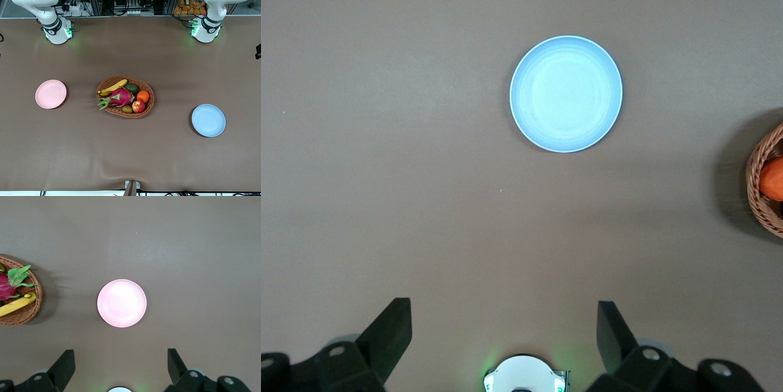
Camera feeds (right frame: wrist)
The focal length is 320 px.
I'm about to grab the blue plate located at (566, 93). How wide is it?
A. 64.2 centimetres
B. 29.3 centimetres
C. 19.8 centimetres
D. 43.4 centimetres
C
